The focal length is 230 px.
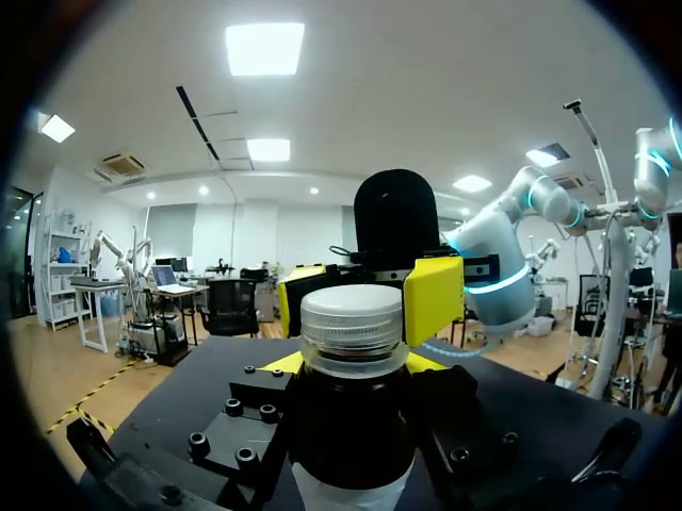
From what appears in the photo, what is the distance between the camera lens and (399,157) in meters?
2.704

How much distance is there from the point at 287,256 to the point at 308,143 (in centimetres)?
221.4

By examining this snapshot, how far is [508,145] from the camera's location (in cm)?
198.9

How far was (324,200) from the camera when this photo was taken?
13.604 ft

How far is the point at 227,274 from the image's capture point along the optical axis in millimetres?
3458

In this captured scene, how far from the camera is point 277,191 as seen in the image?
354.2cm

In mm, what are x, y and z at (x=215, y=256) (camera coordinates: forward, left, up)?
(3682, 2453, 131)

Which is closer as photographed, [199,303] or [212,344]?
[212,344]

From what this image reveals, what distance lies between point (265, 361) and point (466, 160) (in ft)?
10.632

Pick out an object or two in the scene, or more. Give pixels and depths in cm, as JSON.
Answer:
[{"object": "ribbed white cap", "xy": [352, 325], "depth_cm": 7.4}]

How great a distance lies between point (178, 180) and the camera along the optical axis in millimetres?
2547

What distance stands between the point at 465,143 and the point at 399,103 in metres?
1.082

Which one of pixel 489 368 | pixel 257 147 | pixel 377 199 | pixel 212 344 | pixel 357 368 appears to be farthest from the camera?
pixel 257 147

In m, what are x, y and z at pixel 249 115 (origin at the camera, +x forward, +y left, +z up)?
(1.674, 0.940, 1.413)

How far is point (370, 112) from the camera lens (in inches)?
70.85

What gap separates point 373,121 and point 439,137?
32.11 inches

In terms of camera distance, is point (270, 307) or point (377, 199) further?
point (270, 307)

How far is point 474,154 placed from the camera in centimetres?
239.8
